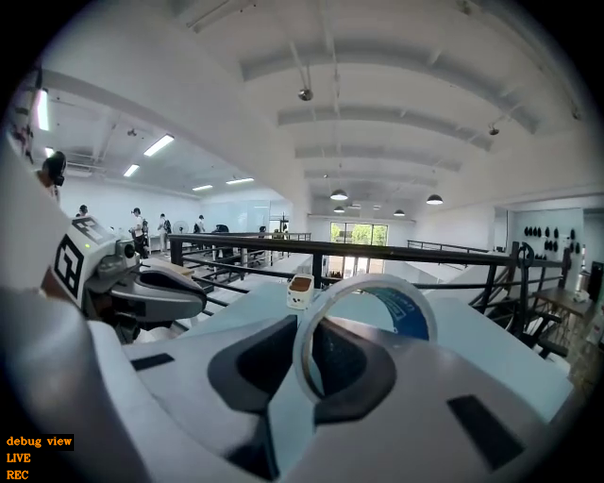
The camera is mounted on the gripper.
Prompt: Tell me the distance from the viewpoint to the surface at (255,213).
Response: 467 centimeters.

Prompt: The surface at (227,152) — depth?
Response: 177 centimeters.

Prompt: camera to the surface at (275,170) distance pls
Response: 311 centimeters.

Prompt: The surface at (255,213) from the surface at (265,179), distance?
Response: 202 centimeters.

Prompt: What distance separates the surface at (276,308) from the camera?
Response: 55 centimeters.

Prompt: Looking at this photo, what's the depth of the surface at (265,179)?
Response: 285 centimeters.

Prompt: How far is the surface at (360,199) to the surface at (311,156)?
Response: 285 centimeters.

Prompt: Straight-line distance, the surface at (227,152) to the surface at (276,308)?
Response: 226 centimeters.

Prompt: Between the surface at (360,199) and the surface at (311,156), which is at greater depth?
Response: The surface at (360,199).

